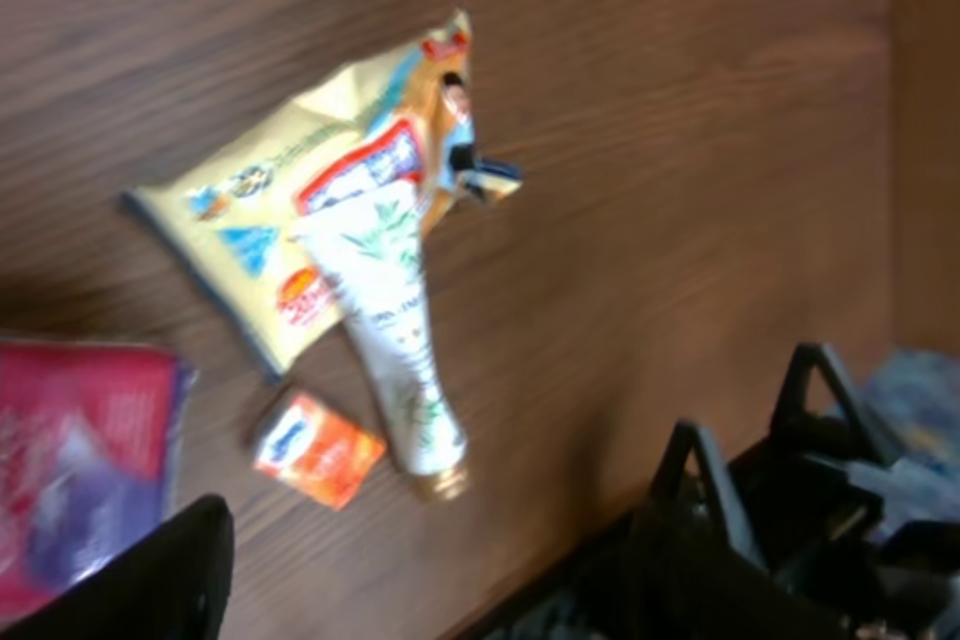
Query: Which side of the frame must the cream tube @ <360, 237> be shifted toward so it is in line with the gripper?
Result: right
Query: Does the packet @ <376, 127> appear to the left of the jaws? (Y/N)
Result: Y
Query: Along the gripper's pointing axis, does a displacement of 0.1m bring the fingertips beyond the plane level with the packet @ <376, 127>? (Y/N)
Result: N
